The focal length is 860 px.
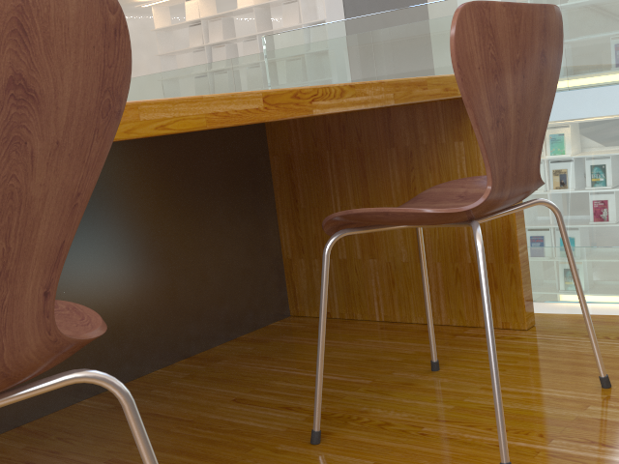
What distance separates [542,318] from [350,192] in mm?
577

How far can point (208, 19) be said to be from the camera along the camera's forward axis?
10.8 meters

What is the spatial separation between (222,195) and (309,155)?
0.85 ft

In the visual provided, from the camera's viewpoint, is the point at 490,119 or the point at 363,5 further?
the point at 363,5

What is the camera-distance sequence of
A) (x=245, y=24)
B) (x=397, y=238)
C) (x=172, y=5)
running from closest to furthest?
(x=397, y=238) → (x=172, y=5) → (x=245, y=24)

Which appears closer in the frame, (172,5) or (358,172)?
(358,172)

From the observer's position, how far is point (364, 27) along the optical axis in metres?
2.24

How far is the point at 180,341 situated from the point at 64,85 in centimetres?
151

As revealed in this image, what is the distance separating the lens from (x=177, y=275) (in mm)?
2132

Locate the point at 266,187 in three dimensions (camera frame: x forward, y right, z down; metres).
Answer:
(2.39, -0.12, -0.13)

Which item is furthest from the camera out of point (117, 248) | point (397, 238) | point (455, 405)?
point (397, 238)

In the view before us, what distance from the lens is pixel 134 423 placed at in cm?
77

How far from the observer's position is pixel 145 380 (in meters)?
2.01

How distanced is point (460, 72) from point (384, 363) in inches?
33.7

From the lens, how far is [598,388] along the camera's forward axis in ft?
5.17

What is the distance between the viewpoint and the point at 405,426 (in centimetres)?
151

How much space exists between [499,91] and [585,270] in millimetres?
885

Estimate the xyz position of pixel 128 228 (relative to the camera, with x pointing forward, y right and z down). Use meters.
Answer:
(2.01, -0.42, -0.01)

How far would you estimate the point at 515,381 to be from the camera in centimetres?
167

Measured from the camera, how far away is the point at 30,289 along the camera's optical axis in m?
0.69

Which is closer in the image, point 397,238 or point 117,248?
point 117,248

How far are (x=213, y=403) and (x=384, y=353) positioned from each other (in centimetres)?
43

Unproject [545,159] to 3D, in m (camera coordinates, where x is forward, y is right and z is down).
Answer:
(2.04, 0.56, -0.17)
